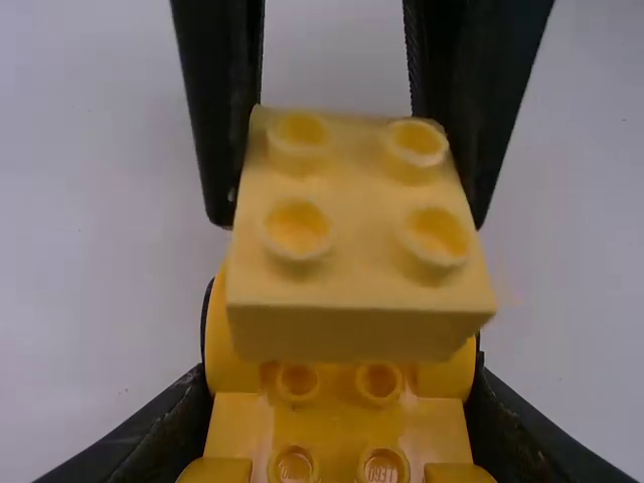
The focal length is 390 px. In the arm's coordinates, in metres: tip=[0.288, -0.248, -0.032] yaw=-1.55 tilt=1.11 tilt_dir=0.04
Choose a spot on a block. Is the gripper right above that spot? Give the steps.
Block: at (357, 236)
Spot straight below the gripper: (332, 387)
Gap right in the image ≈ 0.006 m
Gap up in the image ≈ 0.001 m
Image right, in the arm's axes = (cos(yaw), sin(yaw)) = (cos(-1.55), sin(-1.55)) = (0.021, -1.000)
Image up, in the arm's axes = (-sin(yaw), cos(yaw)) = (1.000, 0.021)
Move = gap right × image right + gap up × image up = 0.006 × (0.021, -1.000) + 0.001 × (1.000, 0.021) = (0.001, -0.006) m
Target = tip + move = (0.288, -0.248) + (0.001, -0.006) = (0.289, -0.254) m
Distance to move = √(0.001² + (-0.006)²) = 0.006 m
Lined up (within 0.02 m)? 0.006 < 0.02, so yes
